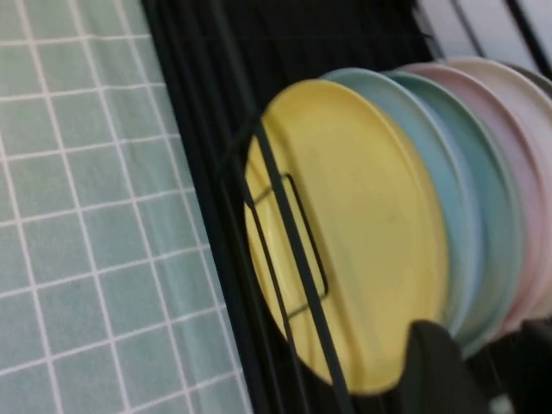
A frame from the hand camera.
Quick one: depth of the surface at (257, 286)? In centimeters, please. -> The depth is 37.5 cm.
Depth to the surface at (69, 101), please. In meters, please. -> It's roughly 0.398 m from the lens.
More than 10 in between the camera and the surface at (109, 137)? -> yes
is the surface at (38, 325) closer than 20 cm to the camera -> no
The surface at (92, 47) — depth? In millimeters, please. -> I'd say 425 mm.
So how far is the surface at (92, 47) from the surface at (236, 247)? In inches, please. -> My estimate is 8.0 in.
